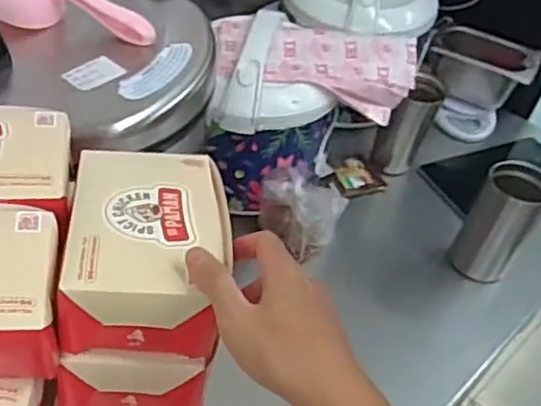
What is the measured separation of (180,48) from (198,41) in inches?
1.35

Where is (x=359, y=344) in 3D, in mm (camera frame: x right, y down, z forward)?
(130, 218, 1066)

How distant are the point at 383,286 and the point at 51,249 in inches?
27.63

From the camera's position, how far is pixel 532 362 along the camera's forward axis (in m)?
2.021

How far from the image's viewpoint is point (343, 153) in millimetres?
1219

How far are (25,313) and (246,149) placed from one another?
584mm

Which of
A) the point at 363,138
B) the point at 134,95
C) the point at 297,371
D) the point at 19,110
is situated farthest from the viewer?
the point at 363,138

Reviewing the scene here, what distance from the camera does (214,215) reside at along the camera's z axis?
0.538 metres

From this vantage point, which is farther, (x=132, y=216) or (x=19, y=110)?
(x=19, y=110)

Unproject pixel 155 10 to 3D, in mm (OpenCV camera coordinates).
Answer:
(-142, -231, 830)

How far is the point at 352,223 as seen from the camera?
119.8cm

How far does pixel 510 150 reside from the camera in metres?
1.437

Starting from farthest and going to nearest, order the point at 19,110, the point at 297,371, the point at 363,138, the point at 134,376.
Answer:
1. the point at 363,138
2. the point at 19,110
3. the point at 134,376
4. the point at 297,371

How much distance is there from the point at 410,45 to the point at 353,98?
0.365 ft

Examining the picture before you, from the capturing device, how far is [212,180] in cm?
57.3

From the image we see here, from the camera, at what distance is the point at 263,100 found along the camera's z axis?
0.952 meters

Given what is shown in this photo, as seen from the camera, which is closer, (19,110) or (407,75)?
(19,110)

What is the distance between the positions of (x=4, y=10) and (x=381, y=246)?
2.263 feet

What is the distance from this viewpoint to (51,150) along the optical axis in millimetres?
549

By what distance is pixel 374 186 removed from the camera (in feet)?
3.856

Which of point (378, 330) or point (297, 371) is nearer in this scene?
point (297, 371)

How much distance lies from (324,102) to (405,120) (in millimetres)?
205

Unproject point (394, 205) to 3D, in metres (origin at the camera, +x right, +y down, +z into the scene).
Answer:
(0.200, 0.008, 1.209)
